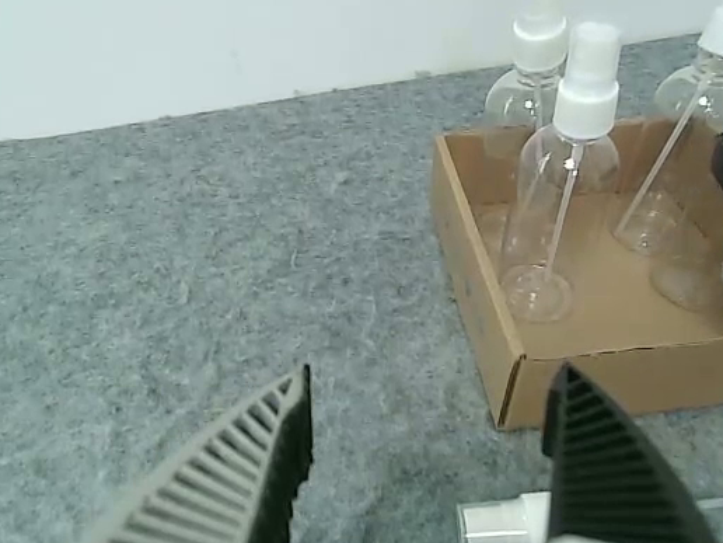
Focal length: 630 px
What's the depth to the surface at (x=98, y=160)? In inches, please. Approximately 18.8 in.
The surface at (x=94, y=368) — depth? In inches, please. I'd estimate 12.9 in.
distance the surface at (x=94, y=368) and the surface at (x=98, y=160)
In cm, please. Somewhere around 20.8 cm.
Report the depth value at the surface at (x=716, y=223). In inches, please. Approximately 13.8 in.
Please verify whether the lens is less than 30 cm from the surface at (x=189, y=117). No
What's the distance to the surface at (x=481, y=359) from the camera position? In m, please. Close to 0.301 m.
